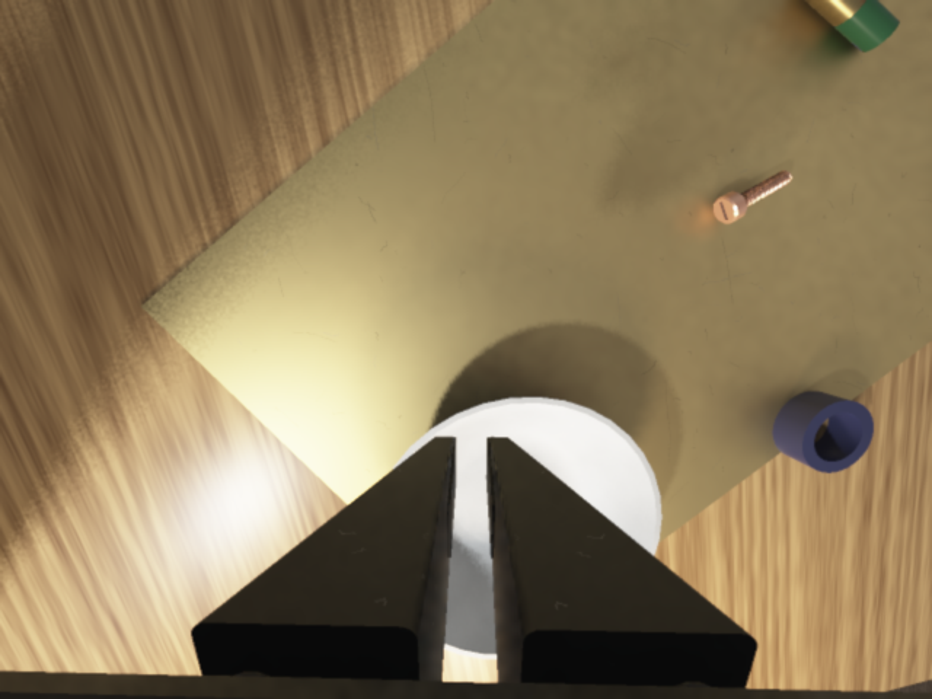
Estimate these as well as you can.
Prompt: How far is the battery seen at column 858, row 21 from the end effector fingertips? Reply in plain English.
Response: About 285 millimeters.

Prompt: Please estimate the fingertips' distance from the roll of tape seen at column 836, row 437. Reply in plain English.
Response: The gap is 273 millimeters.

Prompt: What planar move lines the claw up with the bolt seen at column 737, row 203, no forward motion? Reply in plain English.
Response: Go 138 millimeters right and 80 millimeters up.

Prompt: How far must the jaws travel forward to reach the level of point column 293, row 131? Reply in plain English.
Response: 107 millimeters ahead.

